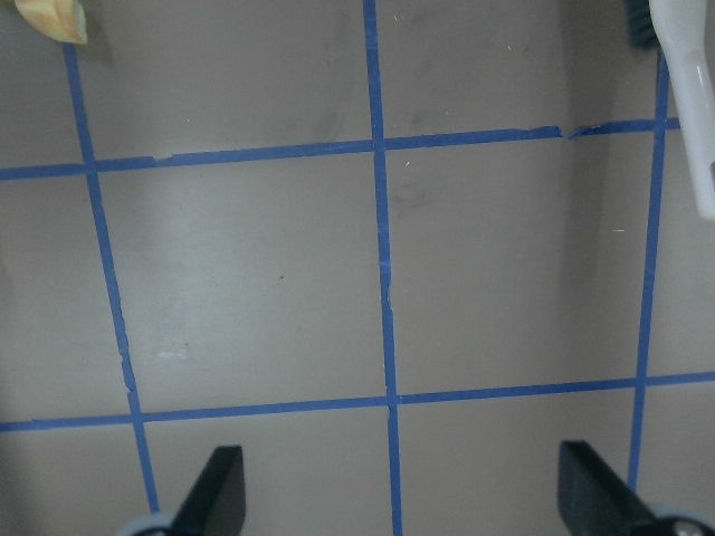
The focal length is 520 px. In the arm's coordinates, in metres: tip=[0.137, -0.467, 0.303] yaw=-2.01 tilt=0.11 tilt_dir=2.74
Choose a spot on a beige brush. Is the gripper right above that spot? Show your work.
Beige brush: at (686, 101)
Where the gripper would land: (372, 264)
Error right in the image ≈ 0.224 m
Error up in the image ≈ 0.128 m
Image right, in the arm's axes = (cos(yaw), sin(yaw)) = (cos(-2.01), sin(-2.01)) = (-0.425, -0.905)
Image up, in the arm's axes = (-sin(yaw), cos(yaw)) = (0.905, -0.425)
Move = error right * image right + error up * image up = 0.224 * (-0.425, -0.905) + 0.128 * (0.905, -0.425) = (0.021, -0.257) m
New position = tip + move = (0.137, -0.467) + (0.021, -0.257) = (0.158, -0.724) m
Distance to move = sqrt(0.021^2 + (-0.257)^2) = 0.258 m
Lined up (within 0.02 m)? 0.258 >= 0.02, so no
